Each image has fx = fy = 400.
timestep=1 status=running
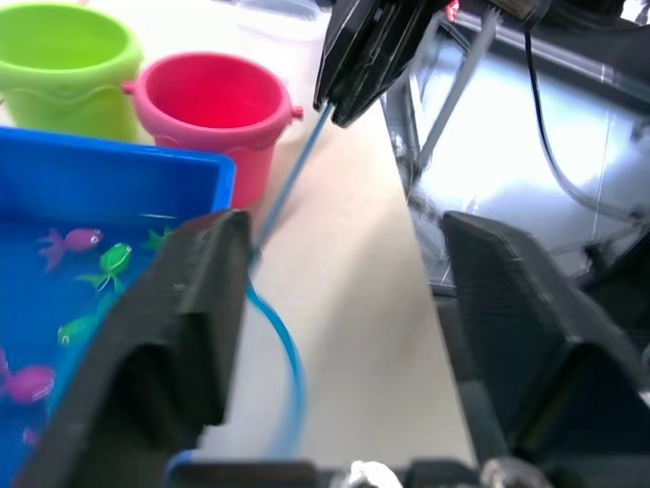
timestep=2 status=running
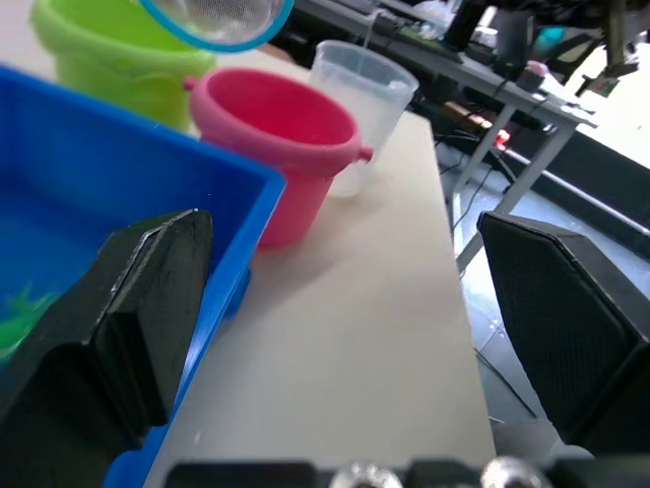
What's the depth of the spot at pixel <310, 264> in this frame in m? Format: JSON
{"estimate_m": 0.308}
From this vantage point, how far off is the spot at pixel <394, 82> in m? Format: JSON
{"estimate_m": 0.370}
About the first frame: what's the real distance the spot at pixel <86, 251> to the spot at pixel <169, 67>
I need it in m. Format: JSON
{"estimate_m": 0.155}
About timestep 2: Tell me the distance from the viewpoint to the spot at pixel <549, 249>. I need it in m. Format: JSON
{"estimate_m": 0.072}
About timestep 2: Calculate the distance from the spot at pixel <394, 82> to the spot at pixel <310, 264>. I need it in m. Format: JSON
{"estimate_m": 0.192}
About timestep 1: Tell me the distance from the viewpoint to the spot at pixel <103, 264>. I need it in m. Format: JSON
{"estimate_m": 0.255}
